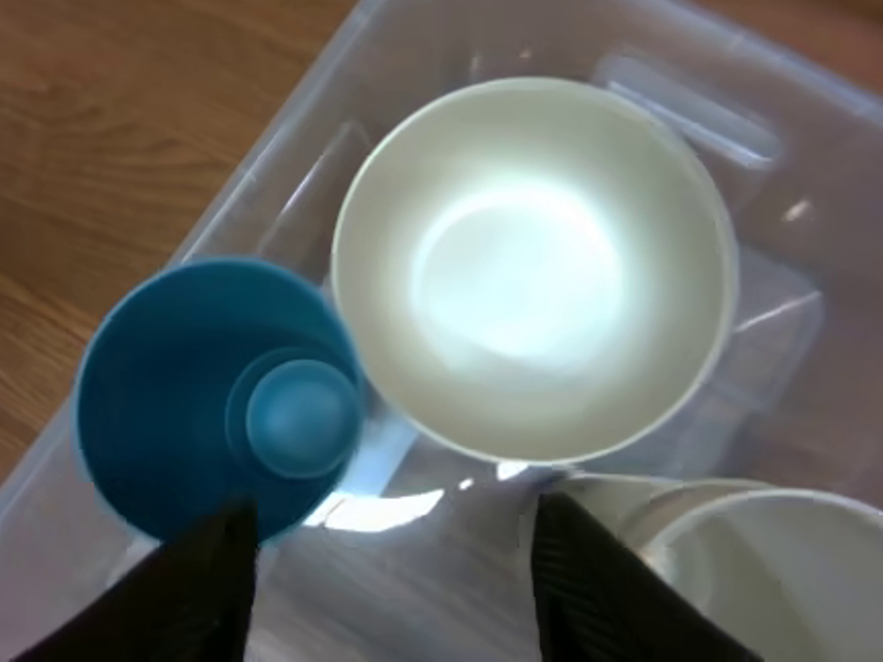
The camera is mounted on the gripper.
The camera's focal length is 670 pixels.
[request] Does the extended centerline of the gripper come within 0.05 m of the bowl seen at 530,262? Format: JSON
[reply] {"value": false}
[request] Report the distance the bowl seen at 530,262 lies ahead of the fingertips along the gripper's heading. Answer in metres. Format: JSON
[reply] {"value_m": 0.251}
